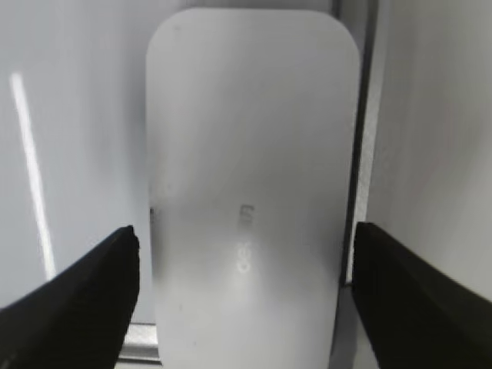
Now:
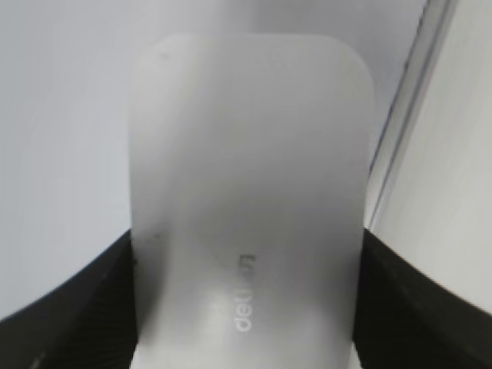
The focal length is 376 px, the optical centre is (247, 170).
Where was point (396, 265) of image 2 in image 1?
on the gripper
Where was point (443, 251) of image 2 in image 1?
out of view
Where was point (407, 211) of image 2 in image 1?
out of view
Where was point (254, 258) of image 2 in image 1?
moved
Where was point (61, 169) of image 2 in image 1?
out of view
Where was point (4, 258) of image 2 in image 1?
out of view
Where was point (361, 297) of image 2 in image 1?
on the gripper
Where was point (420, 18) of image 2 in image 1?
out of view
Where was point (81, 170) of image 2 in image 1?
out of view
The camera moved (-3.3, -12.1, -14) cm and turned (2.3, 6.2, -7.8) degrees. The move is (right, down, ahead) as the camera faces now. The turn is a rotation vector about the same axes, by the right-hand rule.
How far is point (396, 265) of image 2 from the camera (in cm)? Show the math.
Same point in image 1: it moves with the camera, so can't triangulate
Depth ~ 8.9 cm
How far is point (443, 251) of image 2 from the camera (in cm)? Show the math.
Same point in image 1: out of view, so can't triangulate
Depth ~ 27.4 cm
